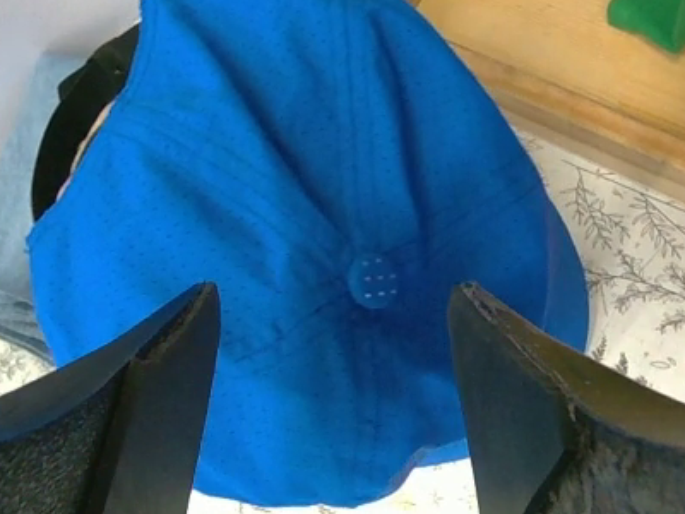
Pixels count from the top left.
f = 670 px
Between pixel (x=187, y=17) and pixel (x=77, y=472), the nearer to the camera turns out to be pixel (x=77, y=472).
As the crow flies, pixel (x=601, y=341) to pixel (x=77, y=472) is 13.5 inches.
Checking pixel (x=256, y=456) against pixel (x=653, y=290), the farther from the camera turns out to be pixel (x=653, y=290).
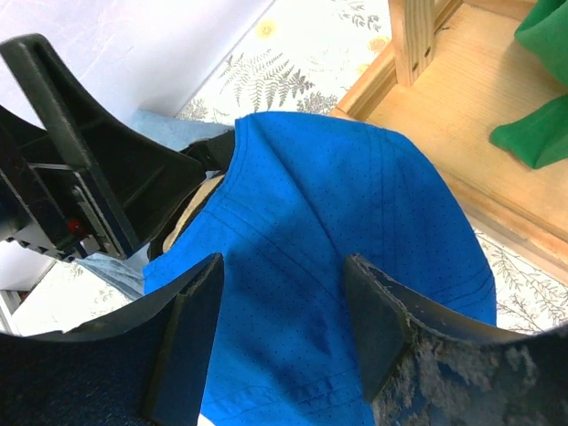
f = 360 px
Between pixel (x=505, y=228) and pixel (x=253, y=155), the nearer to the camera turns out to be pixel (x=253, y=155).
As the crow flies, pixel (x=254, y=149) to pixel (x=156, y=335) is 4.6 inches.
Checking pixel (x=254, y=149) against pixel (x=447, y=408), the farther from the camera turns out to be pixel (x=254, y=149).
